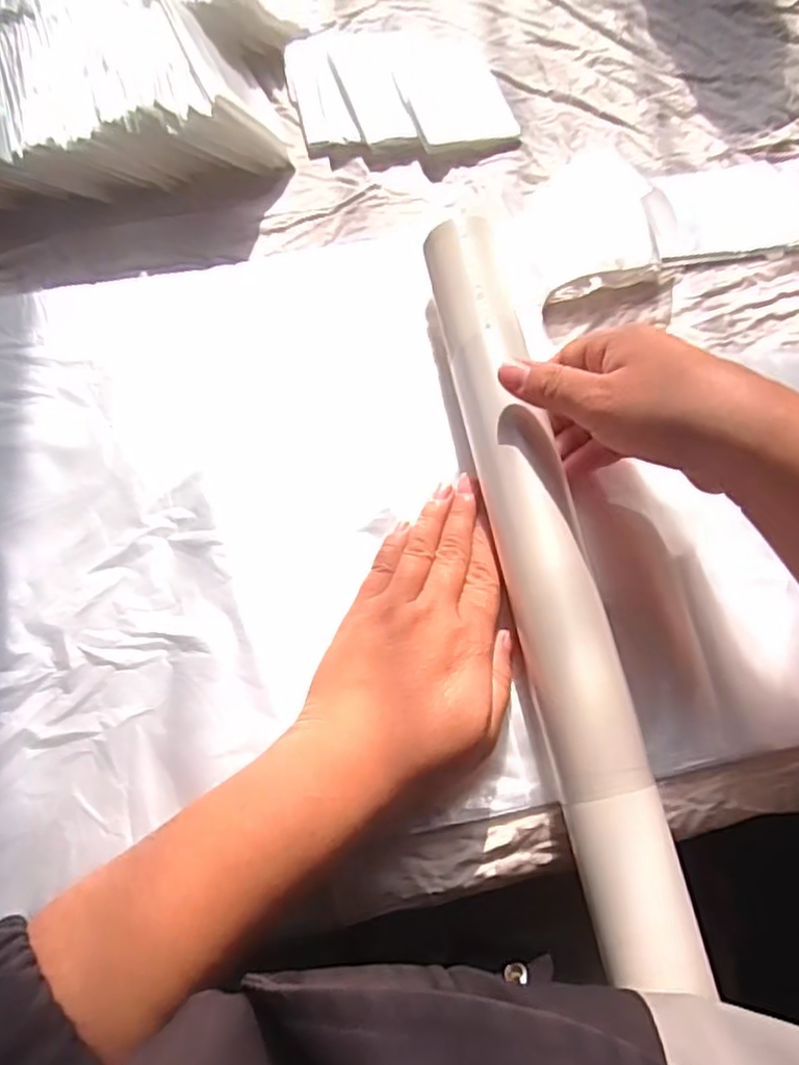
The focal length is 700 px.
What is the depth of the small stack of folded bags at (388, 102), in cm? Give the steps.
Edges: (291, 96), (505, 96)
Physical size ≈ 13.5 cm
Size in the image = 505 - 291 = 214 px
Depth = focal length × physical size / size in the image = 700 × 13.5 / 214 = 44.2 cm
